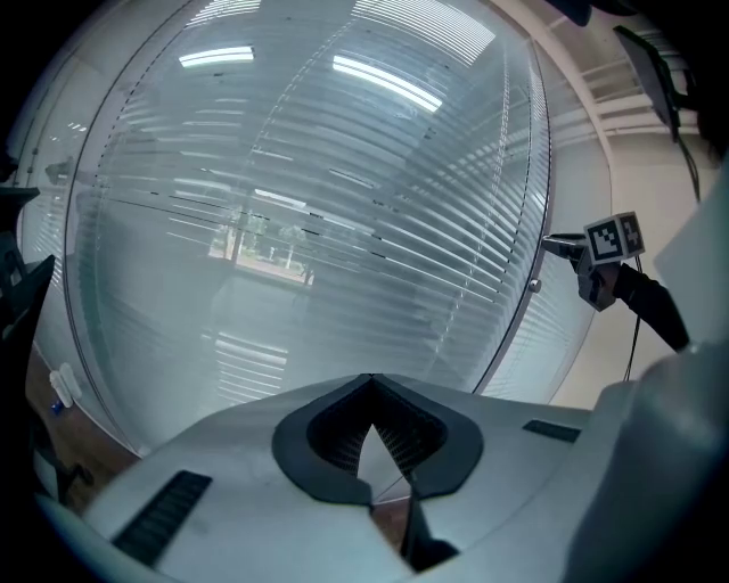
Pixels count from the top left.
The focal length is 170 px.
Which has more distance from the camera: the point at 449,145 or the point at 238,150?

The point at 449,145

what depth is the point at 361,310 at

24 centimeters

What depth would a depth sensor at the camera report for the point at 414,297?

26 centimeters

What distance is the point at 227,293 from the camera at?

20 centimeters

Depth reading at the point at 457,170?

22 centimeters

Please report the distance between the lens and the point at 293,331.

23 centimeters

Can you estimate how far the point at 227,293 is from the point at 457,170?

38 centimeters

